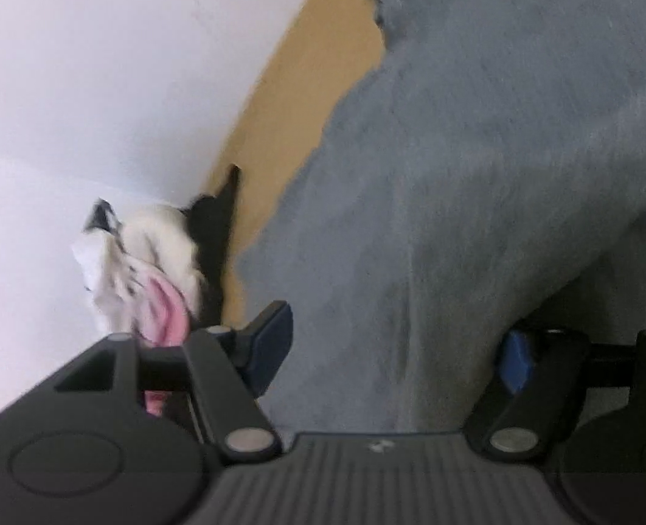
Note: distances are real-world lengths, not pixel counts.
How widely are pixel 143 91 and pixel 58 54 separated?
188 millimetres

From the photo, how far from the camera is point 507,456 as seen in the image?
54mm

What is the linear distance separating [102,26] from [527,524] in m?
0.818

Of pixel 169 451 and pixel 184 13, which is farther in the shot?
pixel 184 13

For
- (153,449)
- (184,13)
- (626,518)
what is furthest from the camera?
(184,13)

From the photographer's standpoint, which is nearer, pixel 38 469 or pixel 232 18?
pixel 38 469

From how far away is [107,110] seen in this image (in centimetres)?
77.9

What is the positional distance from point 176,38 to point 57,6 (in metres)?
0.231

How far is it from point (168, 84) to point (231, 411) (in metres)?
0.798

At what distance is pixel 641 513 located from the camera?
1.48 inches

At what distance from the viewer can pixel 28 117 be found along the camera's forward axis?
0.767 m

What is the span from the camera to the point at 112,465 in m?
0.055

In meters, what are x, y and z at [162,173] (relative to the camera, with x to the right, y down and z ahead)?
(-0.361, -0.191, 0.948)

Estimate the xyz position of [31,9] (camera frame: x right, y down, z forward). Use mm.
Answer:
(-517, -409, 559)

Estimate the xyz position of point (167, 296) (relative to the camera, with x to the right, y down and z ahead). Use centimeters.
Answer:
(-27.6, 6.2, 76.6)

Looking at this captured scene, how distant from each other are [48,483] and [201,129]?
0.864 metres

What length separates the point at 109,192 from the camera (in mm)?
996

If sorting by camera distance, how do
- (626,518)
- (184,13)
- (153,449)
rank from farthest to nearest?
1. (184,13)
2. (153,449)
3. (626,518)

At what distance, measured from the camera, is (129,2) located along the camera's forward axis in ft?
1.927

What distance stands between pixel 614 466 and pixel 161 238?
832 mm

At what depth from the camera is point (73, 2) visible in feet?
1.865

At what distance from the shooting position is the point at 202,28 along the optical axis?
0.644 meters

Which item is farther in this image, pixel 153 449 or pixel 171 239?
pixel 171 239
